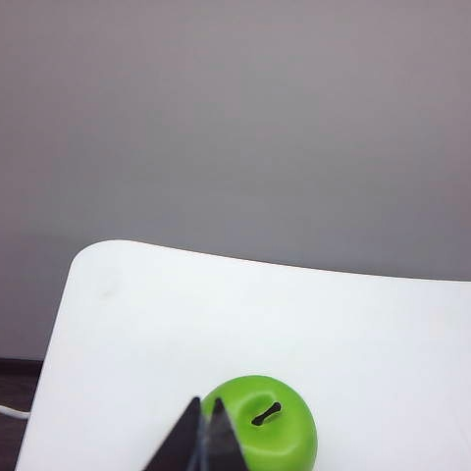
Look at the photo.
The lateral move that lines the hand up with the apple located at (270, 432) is 2.1 cm right.
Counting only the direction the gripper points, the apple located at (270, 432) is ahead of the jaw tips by 10.6 cm.
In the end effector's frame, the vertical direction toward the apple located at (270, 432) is down.
